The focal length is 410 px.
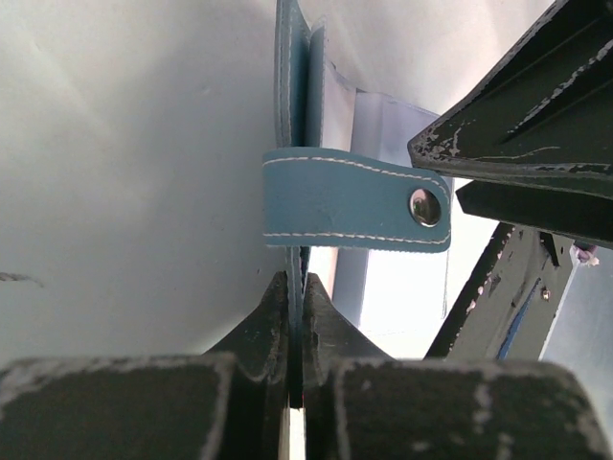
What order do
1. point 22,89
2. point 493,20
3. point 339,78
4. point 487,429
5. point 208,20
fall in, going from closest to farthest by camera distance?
point 487,429, point 22,89, point 208,20, point 339,78, point 493,20

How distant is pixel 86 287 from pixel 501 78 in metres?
0.144

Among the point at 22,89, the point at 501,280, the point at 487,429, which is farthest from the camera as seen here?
the point at 501,280

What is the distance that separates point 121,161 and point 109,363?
3.61 inches

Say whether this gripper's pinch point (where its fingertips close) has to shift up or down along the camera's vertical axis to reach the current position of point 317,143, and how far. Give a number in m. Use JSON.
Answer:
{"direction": "up", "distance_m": 0.040}

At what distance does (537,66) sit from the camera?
0.434 ft

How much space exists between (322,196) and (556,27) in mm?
99

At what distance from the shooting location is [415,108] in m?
0.173

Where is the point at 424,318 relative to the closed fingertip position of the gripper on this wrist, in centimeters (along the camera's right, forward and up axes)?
(5.4, 2.9, -2.0)

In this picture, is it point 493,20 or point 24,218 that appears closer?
point 24,218

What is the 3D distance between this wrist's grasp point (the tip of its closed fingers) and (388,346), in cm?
7.9

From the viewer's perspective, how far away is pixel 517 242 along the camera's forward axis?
0.972 ft

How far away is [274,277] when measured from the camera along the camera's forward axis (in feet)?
0.454

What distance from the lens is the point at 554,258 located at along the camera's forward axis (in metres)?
0.339

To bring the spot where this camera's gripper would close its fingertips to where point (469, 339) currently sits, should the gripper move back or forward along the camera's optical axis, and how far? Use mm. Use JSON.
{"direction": "forward", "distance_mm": 106}

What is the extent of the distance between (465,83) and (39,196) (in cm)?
22.2

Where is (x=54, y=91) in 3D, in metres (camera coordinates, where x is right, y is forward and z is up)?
(-0.063, 0.101, 0.034)

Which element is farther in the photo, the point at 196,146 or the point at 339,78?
the point at 339,78

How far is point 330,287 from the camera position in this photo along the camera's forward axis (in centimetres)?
15.8

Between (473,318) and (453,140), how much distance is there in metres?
0.150

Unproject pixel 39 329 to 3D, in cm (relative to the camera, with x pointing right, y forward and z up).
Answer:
(-6.7, 10.1, -2.5)

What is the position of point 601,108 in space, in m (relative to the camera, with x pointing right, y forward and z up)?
(0.083, 0.116, 0.034)

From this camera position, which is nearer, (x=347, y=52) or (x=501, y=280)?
(x=347, y=52)

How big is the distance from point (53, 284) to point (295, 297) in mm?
62

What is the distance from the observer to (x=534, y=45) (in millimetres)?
130

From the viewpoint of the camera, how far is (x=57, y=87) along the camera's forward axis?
10.1 cm

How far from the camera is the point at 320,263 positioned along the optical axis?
15.1cm
